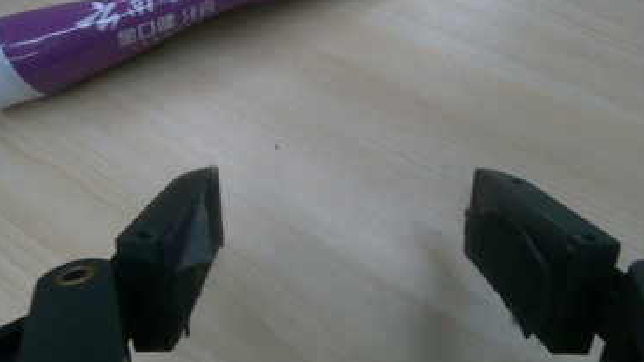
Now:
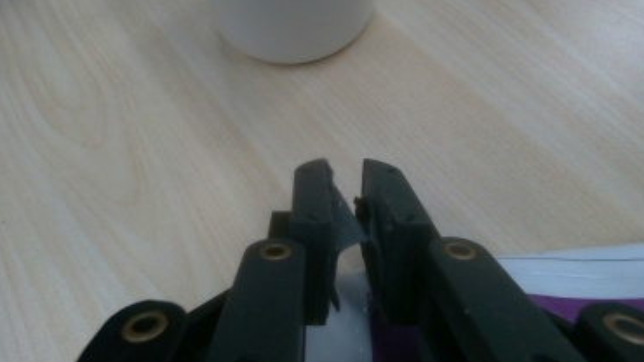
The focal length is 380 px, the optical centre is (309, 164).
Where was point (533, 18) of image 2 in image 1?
out of view
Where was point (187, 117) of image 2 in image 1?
out of view
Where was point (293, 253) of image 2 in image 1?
on the gripper
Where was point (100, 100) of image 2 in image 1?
out of view
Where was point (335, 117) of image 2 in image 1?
out of view
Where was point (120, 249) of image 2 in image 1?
out of view
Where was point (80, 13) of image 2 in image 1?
out of view
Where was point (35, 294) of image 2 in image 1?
out of view
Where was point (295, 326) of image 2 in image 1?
on the gripper
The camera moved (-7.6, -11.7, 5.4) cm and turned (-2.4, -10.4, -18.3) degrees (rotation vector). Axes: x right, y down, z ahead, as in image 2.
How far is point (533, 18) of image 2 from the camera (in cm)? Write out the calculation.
Match in image 1: out of view, so can't triangulate
Depth by eye ~ 16.0 cm
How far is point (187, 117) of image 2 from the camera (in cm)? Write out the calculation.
Match in image 1: out of view, so can't triangulate
Depth by eye ~ 15.1 cm
